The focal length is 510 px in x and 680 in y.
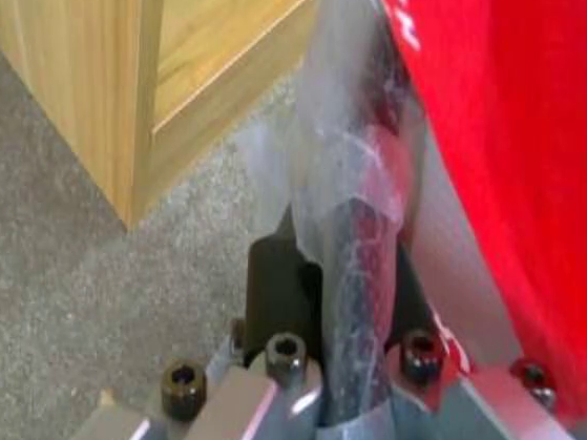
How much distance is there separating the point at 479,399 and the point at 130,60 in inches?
9.18

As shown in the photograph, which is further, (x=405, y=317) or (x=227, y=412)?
(x=405, y=317)

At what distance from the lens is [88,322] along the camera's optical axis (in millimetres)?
361

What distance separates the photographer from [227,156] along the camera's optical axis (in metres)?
0.442

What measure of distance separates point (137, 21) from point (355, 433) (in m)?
0.202

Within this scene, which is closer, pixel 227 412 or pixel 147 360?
pixel 227 412

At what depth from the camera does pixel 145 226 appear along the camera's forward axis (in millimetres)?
398

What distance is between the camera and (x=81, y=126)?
361 mm

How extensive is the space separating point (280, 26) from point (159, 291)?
0.181 m

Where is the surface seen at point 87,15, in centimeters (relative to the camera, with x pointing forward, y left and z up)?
(27.8, 11.4, 8.5)

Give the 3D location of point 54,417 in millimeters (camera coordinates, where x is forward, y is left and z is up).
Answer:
(333, 160, -99)

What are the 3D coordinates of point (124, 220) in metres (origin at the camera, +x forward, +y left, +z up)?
(0.388, 0.130, 0.000)

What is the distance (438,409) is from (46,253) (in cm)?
34.3

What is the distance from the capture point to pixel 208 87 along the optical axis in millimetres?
358

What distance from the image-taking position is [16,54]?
38.9cm

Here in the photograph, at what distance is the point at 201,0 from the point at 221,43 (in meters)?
0.032

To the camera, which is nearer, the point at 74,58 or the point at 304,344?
the point at 304,344

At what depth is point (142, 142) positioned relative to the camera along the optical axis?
32.0 cm

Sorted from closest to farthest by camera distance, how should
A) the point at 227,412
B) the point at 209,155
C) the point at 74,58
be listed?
the point at 227,412, the point at 74,58, the point at 209,155

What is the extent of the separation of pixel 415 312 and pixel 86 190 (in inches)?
13.28

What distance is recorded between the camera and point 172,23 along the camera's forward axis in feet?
1.179

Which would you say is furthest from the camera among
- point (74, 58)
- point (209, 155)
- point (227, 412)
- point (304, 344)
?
point (209, 155)

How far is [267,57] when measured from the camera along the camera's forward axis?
0.420 metres
